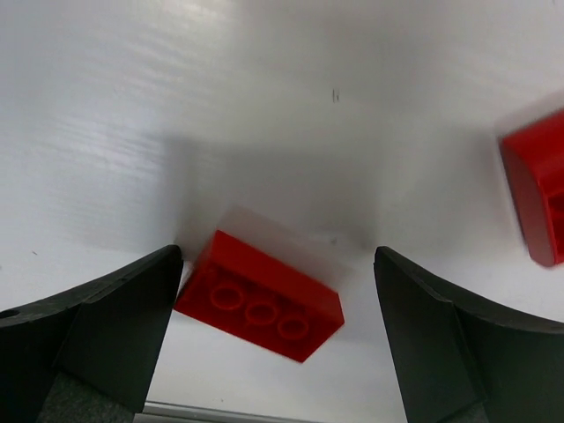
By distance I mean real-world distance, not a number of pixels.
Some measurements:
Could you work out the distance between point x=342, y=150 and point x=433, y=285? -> ~2 in
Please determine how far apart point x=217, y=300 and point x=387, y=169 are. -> ~3 in
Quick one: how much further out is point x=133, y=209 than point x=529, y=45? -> ~1 in
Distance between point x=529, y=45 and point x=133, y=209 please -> ~6 in
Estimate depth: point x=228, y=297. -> ~5 in
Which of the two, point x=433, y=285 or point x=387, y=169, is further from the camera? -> point x=387, y=169
